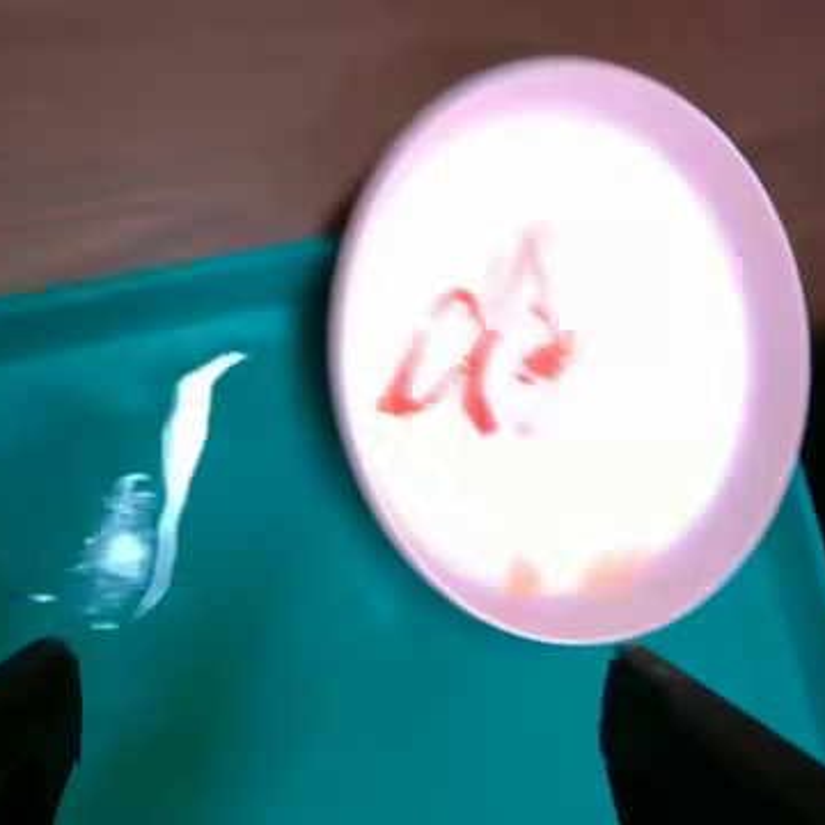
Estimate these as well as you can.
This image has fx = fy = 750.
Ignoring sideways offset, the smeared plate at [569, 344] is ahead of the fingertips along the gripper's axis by 7.1 inches.
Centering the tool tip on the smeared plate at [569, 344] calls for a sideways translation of 3.2 inches right.
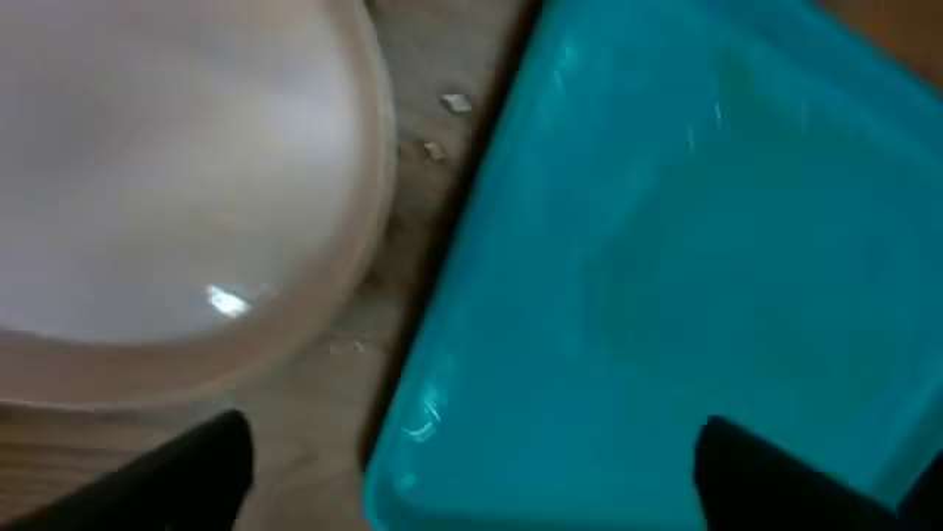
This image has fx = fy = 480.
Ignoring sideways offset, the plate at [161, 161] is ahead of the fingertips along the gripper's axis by 3.6 inches.
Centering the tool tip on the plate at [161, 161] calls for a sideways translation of 4.2 inches left.
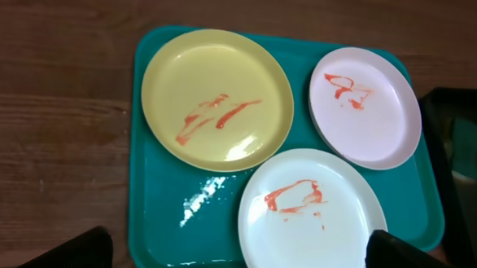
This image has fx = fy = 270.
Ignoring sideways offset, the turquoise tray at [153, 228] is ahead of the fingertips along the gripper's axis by 5.6 inches.
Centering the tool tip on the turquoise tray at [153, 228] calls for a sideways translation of 3.6 inches left.
